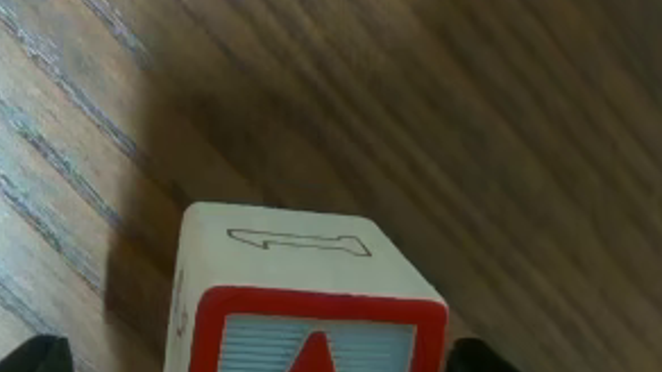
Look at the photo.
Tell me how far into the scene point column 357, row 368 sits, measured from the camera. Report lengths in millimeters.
The z-distance from the camera to point column 357, row 368 is 89mm.
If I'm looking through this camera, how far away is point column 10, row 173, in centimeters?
The depth of point column 10, row 173 is 10.3cm.
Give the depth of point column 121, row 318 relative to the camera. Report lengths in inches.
The depth of point column 121, row 318 is 4.5in.
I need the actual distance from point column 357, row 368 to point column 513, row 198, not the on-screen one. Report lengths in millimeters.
The estimated distance from point column 513, row 198 to point column 357, row 368 is 48mm.
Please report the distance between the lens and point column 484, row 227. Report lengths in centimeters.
Point column 484, row 227 lies at roughly 12.4cm from the camera.
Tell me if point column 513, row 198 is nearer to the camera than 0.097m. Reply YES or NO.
NO
